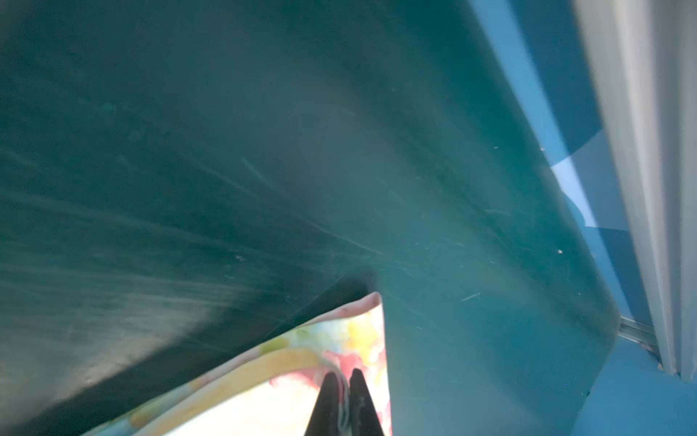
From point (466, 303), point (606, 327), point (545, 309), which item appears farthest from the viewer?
point (606, 327)

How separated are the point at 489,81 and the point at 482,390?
0.847ft

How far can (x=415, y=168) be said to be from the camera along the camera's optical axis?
141 millimetres

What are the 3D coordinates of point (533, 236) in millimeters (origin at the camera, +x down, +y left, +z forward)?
(8, -174, 226)

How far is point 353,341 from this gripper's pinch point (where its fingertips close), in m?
0.040

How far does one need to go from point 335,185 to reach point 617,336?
2.253ft

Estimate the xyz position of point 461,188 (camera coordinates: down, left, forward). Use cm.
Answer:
(-2.4, -7.8, 16.4)

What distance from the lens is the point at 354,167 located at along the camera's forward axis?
0.122 m

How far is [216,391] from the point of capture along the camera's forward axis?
0.347 feet

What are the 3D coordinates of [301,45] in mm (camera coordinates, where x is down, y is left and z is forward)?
(-69, 18, 99)

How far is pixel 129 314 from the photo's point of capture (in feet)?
0.296

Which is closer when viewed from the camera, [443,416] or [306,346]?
[306,346]

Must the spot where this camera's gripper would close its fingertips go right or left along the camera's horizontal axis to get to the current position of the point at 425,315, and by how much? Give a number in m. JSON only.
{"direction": "right", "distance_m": 0.057}

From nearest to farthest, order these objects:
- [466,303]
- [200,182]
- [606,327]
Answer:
[200,182] < [466,303] < [606,327]

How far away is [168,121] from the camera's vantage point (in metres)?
0.084

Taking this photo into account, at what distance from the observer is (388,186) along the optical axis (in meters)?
0.134

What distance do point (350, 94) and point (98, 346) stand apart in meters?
0.136

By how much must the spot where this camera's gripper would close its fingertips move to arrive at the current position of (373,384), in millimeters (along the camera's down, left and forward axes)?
(37, -16, 50)

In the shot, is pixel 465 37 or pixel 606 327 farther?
pixel 606 327

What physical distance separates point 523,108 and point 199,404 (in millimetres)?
256

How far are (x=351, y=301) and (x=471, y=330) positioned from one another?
0.131 metres

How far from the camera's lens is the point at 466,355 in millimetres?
213

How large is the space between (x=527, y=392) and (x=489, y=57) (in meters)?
0.358

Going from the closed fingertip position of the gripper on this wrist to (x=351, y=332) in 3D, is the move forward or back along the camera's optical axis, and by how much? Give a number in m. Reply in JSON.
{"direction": "forward", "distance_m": 0.038}

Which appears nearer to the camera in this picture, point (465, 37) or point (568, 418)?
point (465, 37)

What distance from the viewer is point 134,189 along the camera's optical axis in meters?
0.083

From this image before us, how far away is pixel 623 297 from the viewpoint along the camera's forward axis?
1.283ft
